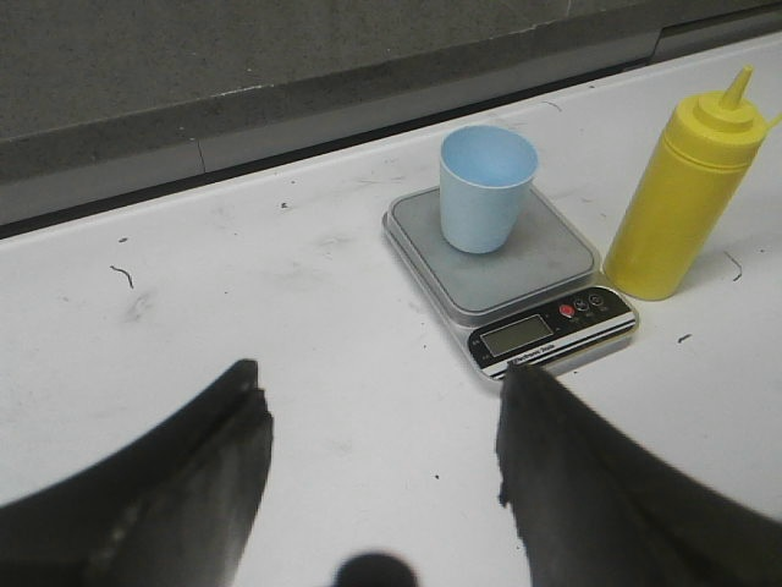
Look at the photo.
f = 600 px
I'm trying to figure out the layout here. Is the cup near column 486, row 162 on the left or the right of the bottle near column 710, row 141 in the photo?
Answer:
left
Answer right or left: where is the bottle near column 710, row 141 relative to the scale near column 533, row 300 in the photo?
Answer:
right
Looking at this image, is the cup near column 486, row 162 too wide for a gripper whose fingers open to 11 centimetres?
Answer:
No.
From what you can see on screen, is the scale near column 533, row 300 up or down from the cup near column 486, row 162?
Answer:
down
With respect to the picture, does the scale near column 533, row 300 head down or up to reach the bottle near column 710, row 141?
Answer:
up
